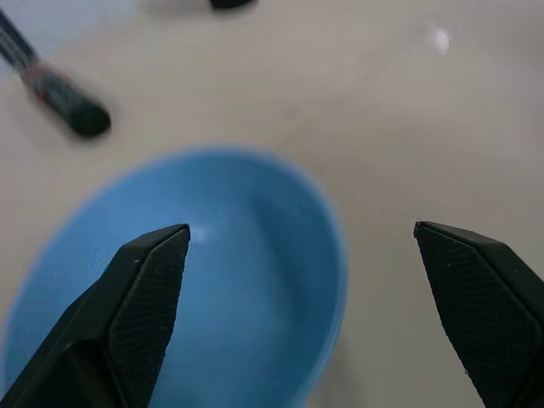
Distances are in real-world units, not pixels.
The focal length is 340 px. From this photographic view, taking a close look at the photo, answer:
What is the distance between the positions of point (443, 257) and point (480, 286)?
16 millimetres

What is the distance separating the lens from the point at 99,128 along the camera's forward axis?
323 mm

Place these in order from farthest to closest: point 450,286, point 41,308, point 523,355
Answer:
point 41,308, point 450,286, point 523,355

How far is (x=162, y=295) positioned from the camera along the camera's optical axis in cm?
7.9

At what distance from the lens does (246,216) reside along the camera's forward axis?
0.180 metres

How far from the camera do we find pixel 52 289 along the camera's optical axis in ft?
0.531

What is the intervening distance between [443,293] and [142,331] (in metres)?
0.074

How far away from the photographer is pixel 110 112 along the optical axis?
0.349 m

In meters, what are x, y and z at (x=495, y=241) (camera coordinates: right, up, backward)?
(0.051, -0.008, -0.077)

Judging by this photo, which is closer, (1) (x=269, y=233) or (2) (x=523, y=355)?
(2) (x=523, y=355)

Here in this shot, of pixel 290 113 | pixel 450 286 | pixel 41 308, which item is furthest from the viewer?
pixel 290 113

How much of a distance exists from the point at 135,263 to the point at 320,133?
0.206m

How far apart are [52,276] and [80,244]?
0.068 ft

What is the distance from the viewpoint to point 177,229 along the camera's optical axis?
0.308ft

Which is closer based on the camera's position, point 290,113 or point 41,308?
point 41,308

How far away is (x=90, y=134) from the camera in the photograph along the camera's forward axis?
1.059 feet

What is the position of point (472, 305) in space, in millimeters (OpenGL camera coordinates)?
(45, -22, -75)

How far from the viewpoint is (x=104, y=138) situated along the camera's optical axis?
0.322 metres

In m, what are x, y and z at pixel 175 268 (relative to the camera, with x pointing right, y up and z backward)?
(-0.026, -0.017, -0.089)

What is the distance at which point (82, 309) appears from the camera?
6.0cm
